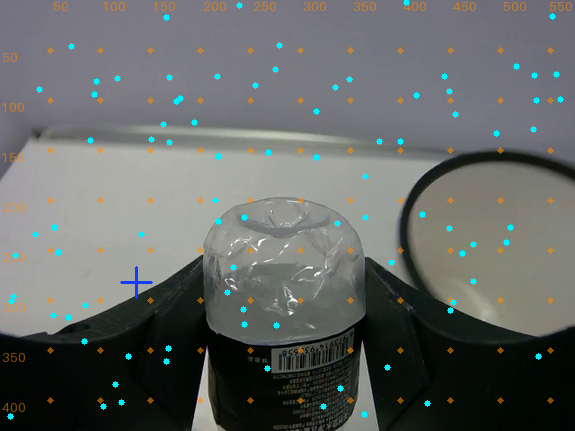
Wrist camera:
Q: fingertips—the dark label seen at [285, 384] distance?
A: About 5.1 cm
